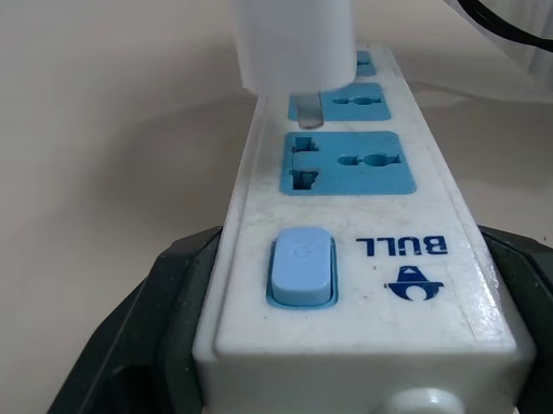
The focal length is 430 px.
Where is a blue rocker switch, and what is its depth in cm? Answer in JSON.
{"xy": [302, 268], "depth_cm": 7.7}
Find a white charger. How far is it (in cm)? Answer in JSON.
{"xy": [288, 19], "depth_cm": 7.3}
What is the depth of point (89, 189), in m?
0.158
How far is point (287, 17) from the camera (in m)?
0.073
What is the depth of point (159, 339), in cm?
6.1
